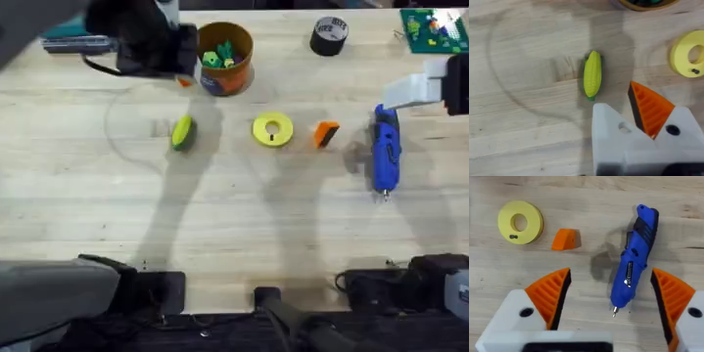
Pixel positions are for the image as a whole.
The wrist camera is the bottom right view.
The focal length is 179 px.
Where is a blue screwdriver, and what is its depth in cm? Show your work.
Location: (637, 259)
Edge pixels: (619, 308), (649, 207)
Apparent span = √((649 - 619)² + (308 - 207)²) = 105 px
True span ≈ 20.4 cm
Depth = focal length · true span / apparent span = 179 · 20.4 / 105 = 34.8 cm
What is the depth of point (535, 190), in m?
0.37
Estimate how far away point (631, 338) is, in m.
0.40
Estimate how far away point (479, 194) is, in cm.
38.1
